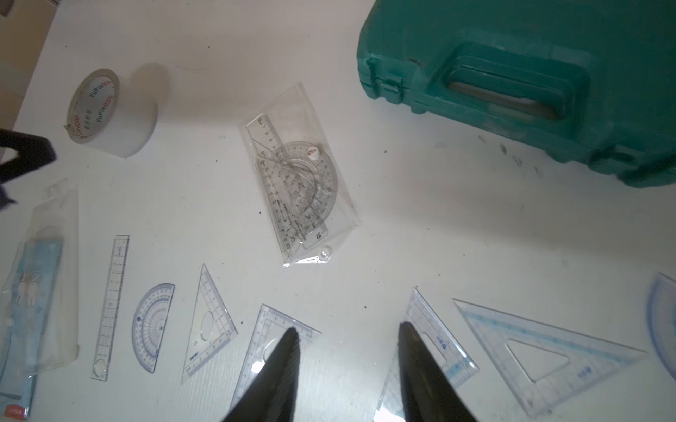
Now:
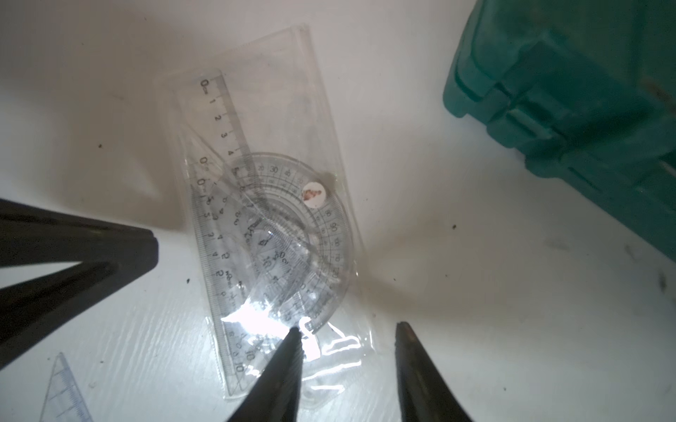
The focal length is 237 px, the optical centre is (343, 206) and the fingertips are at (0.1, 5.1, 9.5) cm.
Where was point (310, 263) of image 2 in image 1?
[316, 188]
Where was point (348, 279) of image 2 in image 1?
[335, 191]
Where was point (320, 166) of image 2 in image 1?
[315, 141]
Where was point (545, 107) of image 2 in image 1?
[393, 79]
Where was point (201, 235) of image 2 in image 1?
[264, 186]
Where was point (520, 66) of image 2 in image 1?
[374, 68]
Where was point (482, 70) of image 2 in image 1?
[363, 74]
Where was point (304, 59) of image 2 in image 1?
[301, 97]
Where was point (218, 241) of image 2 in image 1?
[272, 187]
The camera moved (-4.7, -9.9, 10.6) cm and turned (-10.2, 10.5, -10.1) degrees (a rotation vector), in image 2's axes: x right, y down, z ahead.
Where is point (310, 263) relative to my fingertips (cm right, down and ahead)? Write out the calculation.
In image 1: (316, 188)
Lens distortion: small
With the camera's turn undone = (316, 188) rotated by (10.2, -10.5, 10.1) degrees = (277, 134)
Parallax in y = 134 − 263 = -129 px
Pixels from centre = 134 − 206 = -72 px
Depth = (focal length × move down − pixels from centre × move ahead) / parallax = (237 × (-9.9) − (-72) × 10.6) / (-129) = (-2346.3 − (-763.2)) / (-129) = -1583.1 / (-129) = 12.3 cm
Right of the camera ≈ -1.7 cm
Down from the camera ≈ 2.8 cm
Offset = (right, down, depth) − fingertips = (-1.7, 2.8, 12.3) − (0.1, 5.1, 9.5) = (-1.8, -2.3, 2.8) cm
Between the fingers? no
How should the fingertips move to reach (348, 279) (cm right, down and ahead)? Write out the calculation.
In image 1: (335, 191)
Lens distortion: small
With the camera's turn undone = (335, 191) rotated by (10.2, -10.5, 10.1) degrees = (297, 142)
Parallax in y = 142 − 279 = -137 px
Pixels from centre = 142 − 206 = -64 px
Depth = (focal length × move down − pixels from centre × move ahead) / parallax = (237 × (-9.9) − (-64) × 10.6) / (-137) = (-2346.3 − (-678.4)) / (-137) = -1667.9 / (-137) = 12.2 cm
Right of the camera ≈ 0.2 cm
Down from the camera ≈ 3.5 cm
Offset = (right, down, depth) − fingertips = (0.2, 3.5, 12.2) − (0.1, 5.1, 9.5) = (0.1, -1.6, 2.7) cm
Between the fingers? no
